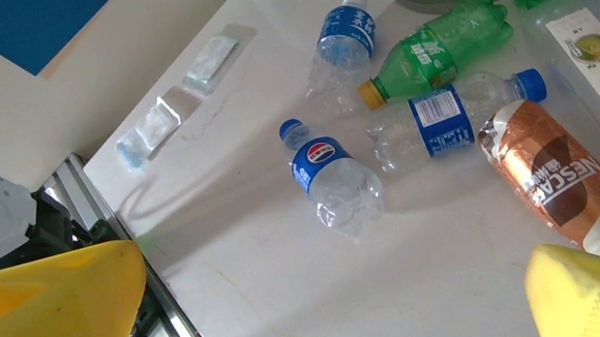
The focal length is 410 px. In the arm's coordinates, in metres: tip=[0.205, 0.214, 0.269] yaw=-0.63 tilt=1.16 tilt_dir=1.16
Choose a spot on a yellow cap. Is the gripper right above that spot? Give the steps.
Yellow cap: pixel (371, 93)
Going straight down, the gripper lands: below the image
Offset right in the image ≈ -0.062 m
Offset up in the image ≈ 0.238 m
Image right, in the arm's axes = (cos(yaw), sin(yaw)) = (cos(-0.63), sin(-0.63)) = (0.808, -0.589)
Image up, in the arm's axes = (-sin(yaw), cos(yaw)) = (0.589, 0.808)
Move = offset right * image right + offset up * image up = -0.062 * (0.808, -0.589) + 0.238 * (0.589, 0.808) = (0.090, 0.229) m
Goal = tip + move = (0.205, 0.214) + (0.090, 0.229) = (0.295, 0.443) m
Length of the move = sqrt(0.090^2 + 0.229^2) = 0.246 m
Lined up (within 0.02 m)? 0.246 >= 0.02, so no
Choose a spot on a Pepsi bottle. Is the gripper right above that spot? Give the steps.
Pepsi bottle: pixel (331, 181)
Going straight down, the gripper lands: below the image
Offset right in the image ≈ -0.098 m
Offset up in the image ≈ 0.138 m
Image right, in the arm's axes = (cos(yaw), sin(yaw)) = (cos(-0.63), sin(-0.63)) = (0.808, -0.589)
Image up, in the arm's axes = (-sin(yaw), cos(yaw)) = (0.589, 0.808)
Move = offset right * image right + offset up * image up = -0.098 * (0.808, -0.589) + 0.138 * (0.589, 0.808) = (0.002, 0.169) m
Goal = tip + move = (0.205, 0.214) + (0.002, 0.169) = (0.207, 0.383) m
Length of the move = sqrt(0.002^2 + 0.169^2) = 0.169 m
Lined up (within 0.02 m)? 0.169 >= 0.02, so no
